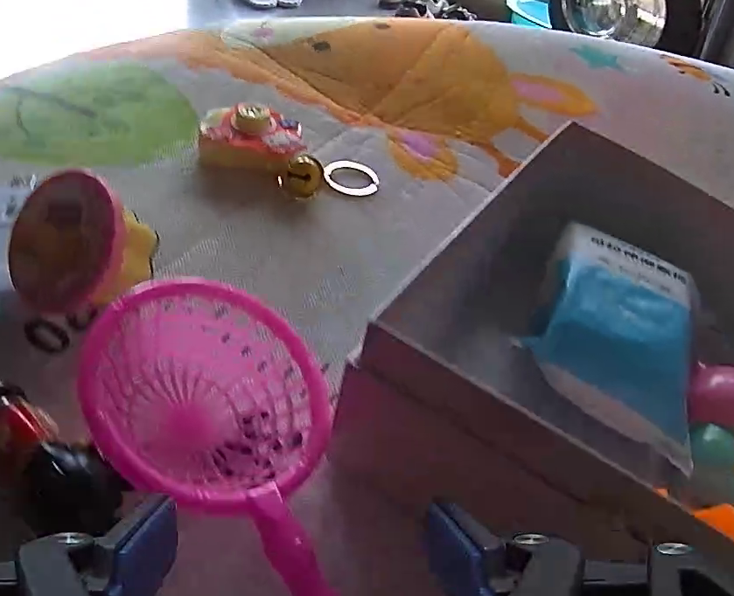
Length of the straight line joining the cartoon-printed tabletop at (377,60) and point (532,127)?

12.4 centimetres

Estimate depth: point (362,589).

18.8 centimetres

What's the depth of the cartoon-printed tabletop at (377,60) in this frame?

46.2 centimetres

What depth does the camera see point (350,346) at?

26.3 centimetres

